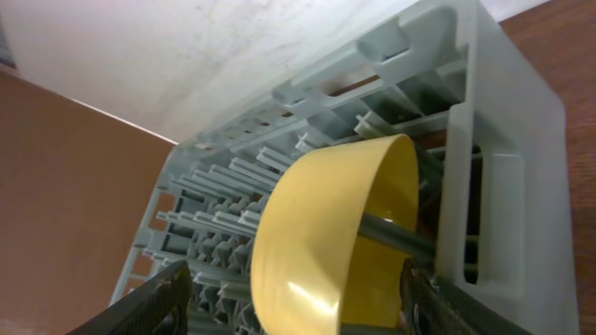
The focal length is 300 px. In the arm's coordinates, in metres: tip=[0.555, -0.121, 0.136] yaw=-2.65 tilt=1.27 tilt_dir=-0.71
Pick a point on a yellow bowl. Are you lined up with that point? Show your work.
Yellow bowl: at (317, 251)
Spot straight below the gripper: (332, 285)
Error right in the image ≈ -0.005 m
Error up in the image ≈ 0.013 m
Image right, in the arm's axes = (cos(yaw), sin(yaw)) = (cos(-2.65), sin(-2.65)) = (-0.882, -0.472)
Image up, in the arm's axes = (-sin(yaw), cos(yaw)) = (0.472, -0.882)
Move = error right × image right + error up × image up = -0.005 × (-0.882, -0.472) + 0.013 × (0.472, -0.882) = (0.011, -0.009) m
Goal = tip + move = (0.555, -0.121) + (0.011, -0.009) = (0.566, -0.130) m
Distance to move = √(0.011² + (-0.009)²) = 0.014 m
Lined up (within 0.02 m)? 0.014 < 0.02, so yes
